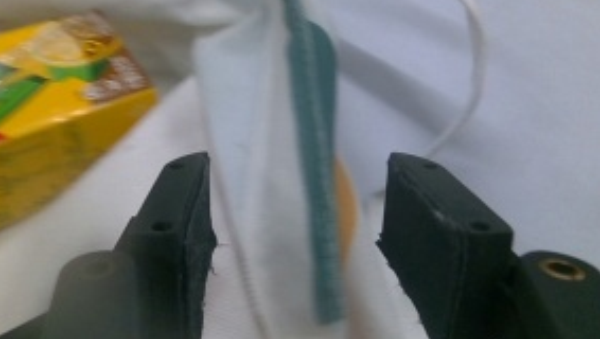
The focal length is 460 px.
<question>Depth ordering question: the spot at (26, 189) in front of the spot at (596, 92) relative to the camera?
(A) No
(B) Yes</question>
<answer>B</answer>
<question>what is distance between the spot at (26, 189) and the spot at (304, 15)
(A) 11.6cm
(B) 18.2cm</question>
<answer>A</answer>
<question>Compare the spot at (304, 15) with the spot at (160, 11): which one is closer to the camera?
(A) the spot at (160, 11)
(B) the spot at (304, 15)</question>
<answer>B</answer>
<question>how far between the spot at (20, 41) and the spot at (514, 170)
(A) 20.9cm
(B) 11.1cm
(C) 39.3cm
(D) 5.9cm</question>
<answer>A</answer>
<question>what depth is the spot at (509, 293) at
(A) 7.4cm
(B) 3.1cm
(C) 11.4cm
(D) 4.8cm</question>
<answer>A</answer>
